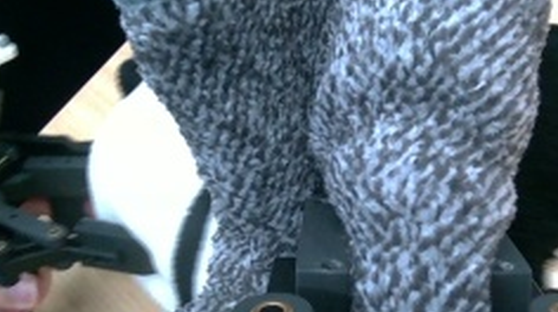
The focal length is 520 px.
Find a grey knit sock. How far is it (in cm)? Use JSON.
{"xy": [424, 112], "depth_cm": 7.5}
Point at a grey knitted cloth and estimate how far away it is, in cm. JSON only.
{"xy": [348, 102], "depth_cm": 8.1}
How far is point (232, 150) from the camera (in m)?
0.099
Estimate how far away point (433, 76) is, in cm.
7.4
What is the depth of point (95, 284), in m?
0.356
